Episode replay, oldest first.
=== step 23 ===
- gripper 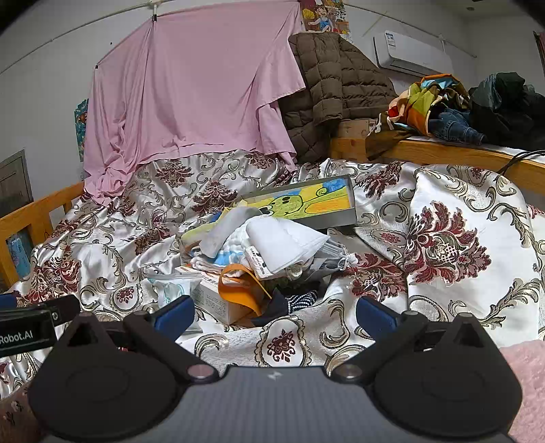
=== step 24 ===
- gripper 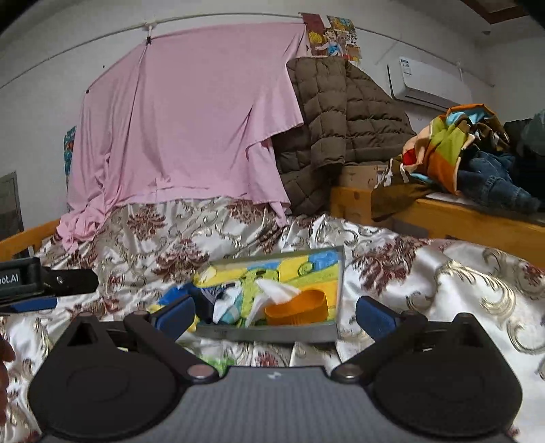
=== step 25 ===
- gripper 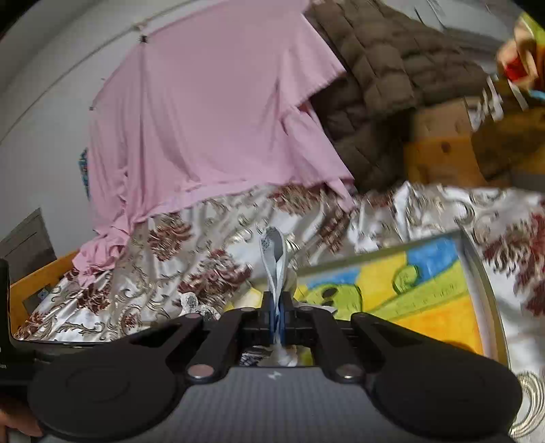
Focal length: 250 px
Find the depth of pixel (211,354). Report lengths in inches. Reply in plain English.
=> About 2.6in from the camera.
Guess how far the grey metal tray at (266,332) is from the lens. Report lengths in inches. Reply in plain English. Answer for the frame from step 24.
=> It's about 13.8in away.
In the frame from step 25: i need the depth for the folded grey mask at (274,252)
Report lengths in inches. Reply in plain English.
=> Roughly 5.8in from the viewpoint.
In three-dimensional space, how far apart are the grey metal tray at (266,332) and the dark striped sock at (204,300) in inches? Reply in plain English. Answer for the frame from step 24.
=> That's roughly 4.5in.
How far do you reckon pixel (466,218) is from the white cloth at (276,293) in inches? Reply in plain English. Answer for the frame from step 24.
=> It comes to 13.5in.
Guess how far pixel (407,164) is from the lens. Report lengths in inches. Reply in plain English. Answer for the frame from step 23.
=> I'd estimate 18.6in.
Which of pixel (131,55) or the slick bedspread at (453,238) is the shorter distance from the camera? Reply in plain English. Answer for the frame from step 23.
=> the slick bedspread at (453,238)
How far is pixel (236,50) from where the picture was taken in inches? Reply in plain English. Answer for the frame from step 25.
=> Somewhere near 34.2in.
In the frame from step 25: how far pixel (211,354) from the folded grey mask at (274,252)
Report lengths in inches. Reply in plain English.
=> The distance is about 3.4in.
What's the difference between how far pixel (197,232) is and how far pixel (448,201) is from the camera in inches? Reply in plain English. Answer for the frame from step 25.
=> Something like 12.8in.
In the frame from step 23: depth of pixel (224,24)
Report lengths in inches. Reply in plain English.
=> 41.9in from the camera.
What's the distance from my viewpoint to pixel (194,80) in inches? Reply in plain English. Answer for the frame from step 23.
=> Pixel (194,80) sits about 44.3in away.
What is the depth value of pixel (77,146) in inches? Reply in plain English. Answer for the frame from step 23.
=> 43.1in.
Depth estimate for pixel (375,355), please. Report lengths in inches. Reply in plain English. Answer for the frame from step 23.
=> The camera is 2.5in from pixel (375,355).
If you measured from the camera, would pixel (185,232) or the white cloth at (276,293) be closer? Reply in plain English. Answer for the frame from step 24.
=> Going with the white cloth at (276,293).
